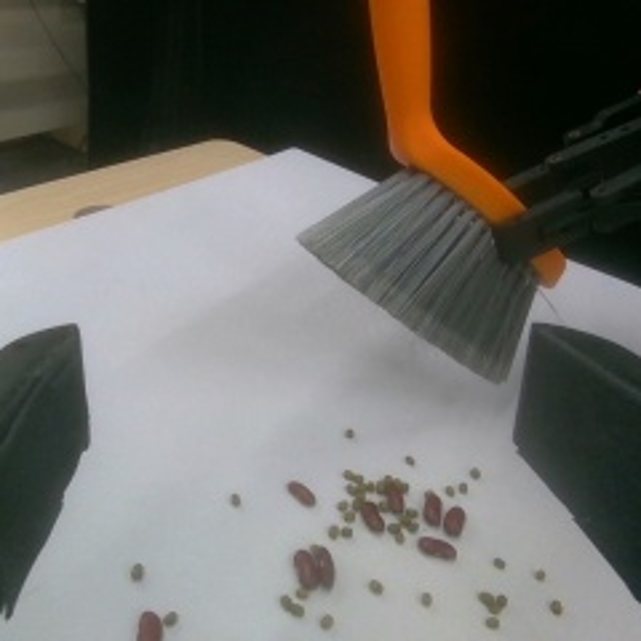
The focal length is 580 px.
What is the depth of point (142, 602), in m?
0.22
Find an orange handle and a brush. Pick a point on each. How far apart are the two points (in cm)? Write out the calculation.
Orange handle: pixel (423, 150), depth ~ 25.9 cm
Brush: pixel (404, 241), depth ~ 27.1 cm
Gap in the image plane ~ 4.0 cm
Depth gap = 27.1 - 25.9 = 1.2 cm
Distance = sqrt(gap in the image plane**2 + depth gap**2) = sqrt(4.0**2 + 1.2**2) = 4.2 cm
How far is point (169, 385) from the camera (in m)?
0.31
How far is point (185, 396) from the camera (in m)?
0.31
